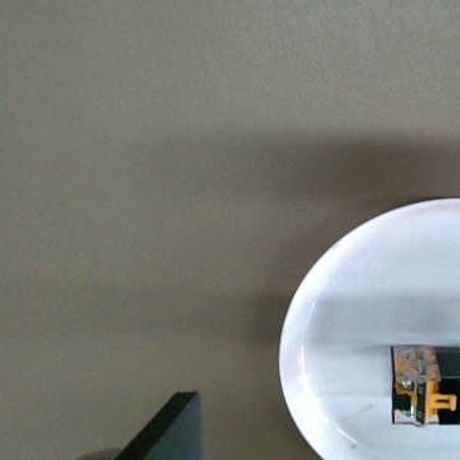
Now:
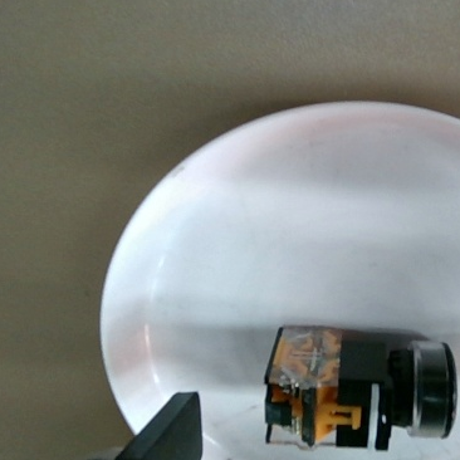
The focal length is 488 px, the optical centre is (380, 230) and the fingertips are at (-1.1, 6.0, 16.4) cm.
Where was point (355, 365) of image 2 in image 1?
[449, 368]
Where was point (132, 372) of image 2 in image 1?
[294, 381]
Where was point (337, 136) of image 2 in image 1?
[426, 218]
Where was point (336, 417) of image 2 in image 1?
[439, 403]
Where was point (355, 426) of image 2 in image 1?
[452, 409]
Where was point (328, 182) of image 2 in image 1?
[421, 248]
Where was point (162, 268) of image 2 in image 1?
[313, 310]
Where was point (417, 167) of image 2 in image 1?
out of view
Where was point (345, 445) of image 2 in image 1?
[445, 423]
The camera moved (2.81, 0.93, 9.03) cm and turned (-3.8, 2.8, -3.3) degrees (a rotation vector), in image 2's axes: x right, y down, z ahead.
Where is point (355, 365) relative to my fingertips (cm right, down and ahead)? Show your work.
In image 1: (449, 368)
Lens distortion: small
Without the rotation = (449, 368) rotated by (3.8, -2.8, 3.3) degrees = (417, 336)
Parallax in x = 417 - 355 = 62 px
Pixels from centre = 417 - 380 = 37 px
Depth = (focal length * move right - pixels from centre * move ahead) / parallax = (488 * 2.81 - 37 * 9.03) / 62 = (1371.28 - 334.11) / 62 = 1037.17 / 62 = 16.7 cm
Right of the camera = (x - centre x) * depth / focal length = (355 - 380) * 16.7 / 488 = -0.9 cm
Down from the camera = (y - centre y) * depth / focal length = (365 - 230) * 16.7 / 488 = 4.6 cm
From the fingertips = (right, down, depth) - fingertips = (-0.9, 4.6, 16.7) - (-1.1, 6.0, 16.4) = (0.2, -1.4, 0.3) cm
Is that point where the fingertips would close? maybe
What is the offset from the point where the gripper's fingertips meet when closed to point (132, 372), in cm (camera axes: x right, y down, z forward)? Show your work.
In image 1: (294, 381)
Lens distortion: small
Without the rotation = (294, 381) rotated by (3.8, -2.8, 3.3) degrees = (263, 342)
Parallax in x = 263 - 132 = 131 px
Pixels from centre = 263 - 380 = -117 px
Depth = (focal length * move right - pixels from centre * move ahead) / parallax = (488 * 2.81 - (-117) * 9.03) / 131 = (1371.28 - (-1056.51)) / 131 = 2427.79 / 131 = 18.5 cm
Right of the camera = (x - centre x) * depth / focal length = (132 - 380) * 18.5 / 488 = -9.4 cm
Down from the camera = (y - centre y) * depth / focal length = (372 - 230) * 18.5 / 488 = 5.4 cm
From the fingertips = (right, down, depth) - fingertips = (-9.4, 5.4, 18.5) - (-1.1, 6.0, 16.4) = (-8.3, -0.6, 2.1) cm
Is that point where the fingertips would close? no
